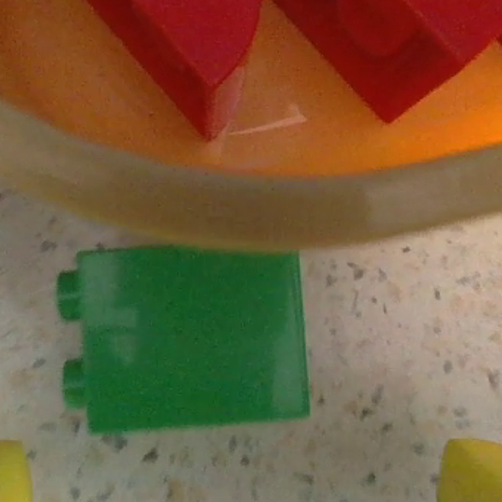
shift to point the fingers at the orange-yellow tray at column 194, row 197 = left 0 cm, up 6 cm
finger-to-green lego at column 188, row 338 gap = 2 cm
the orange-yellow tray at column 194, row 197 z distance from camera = 5 cm
